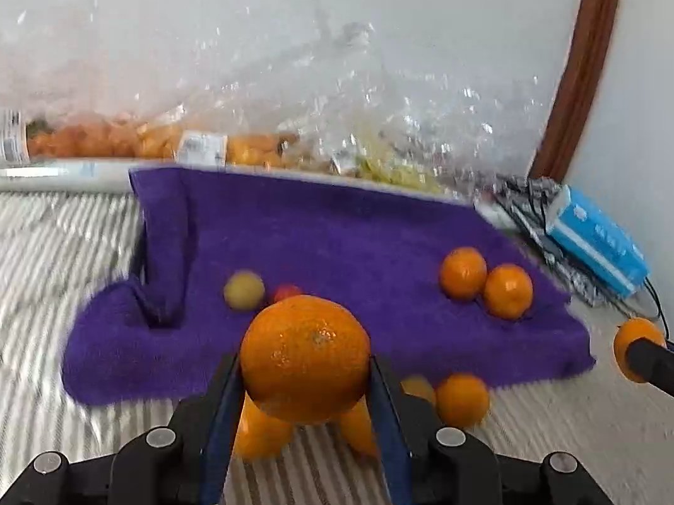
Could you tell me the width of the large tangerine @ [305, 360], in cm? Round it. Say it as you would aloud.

Four centimetres.

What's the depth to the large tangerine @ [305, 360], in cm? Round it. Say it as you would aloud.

Ten centimetres.

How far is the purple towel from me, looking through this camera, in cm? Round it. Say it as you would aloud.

Thirty-four centimetres.

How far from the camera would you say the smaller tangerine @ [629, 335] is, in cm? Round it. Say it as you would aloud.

Fifteen centimetres.

